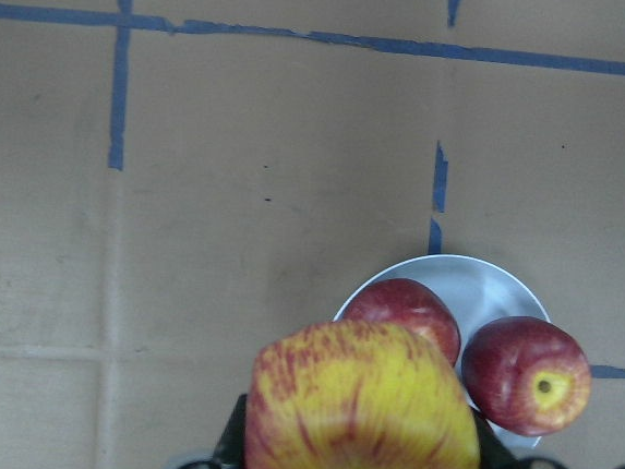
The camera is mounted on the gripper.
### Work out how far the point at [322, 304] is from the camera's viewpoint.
~37.6cm.

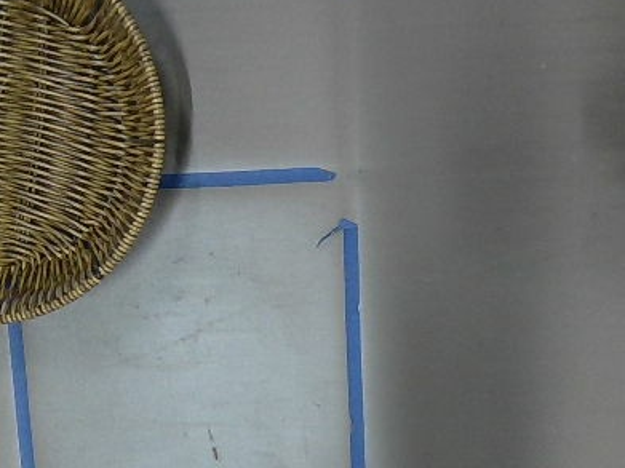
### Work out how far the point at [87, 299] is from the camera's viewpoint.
~51.3cm.

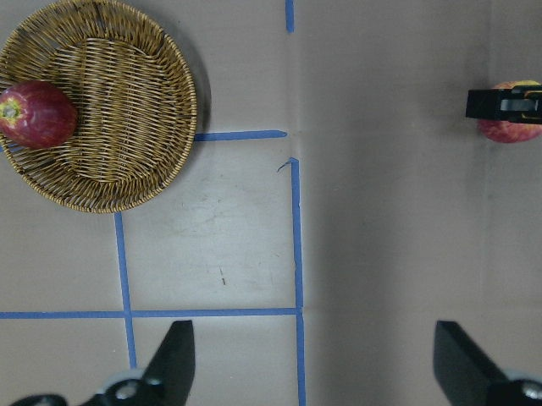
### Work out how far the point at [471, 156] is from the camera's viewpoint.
~48.5cm.

